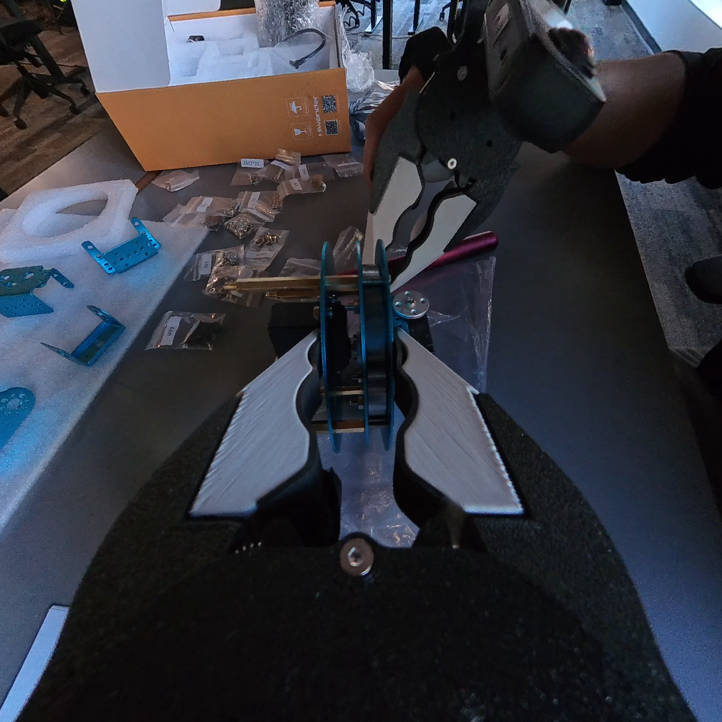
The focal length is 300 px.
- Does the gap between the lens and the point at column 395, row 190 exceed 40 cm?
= no
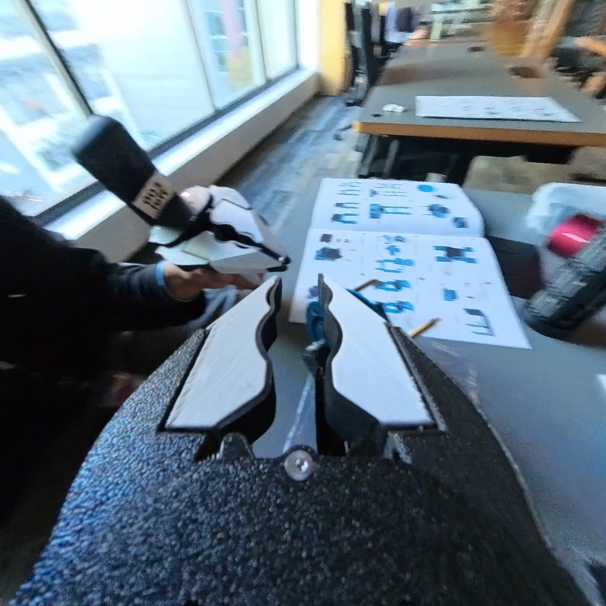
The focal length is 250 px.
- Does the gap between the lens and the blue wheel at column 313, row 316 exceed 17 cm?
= yes
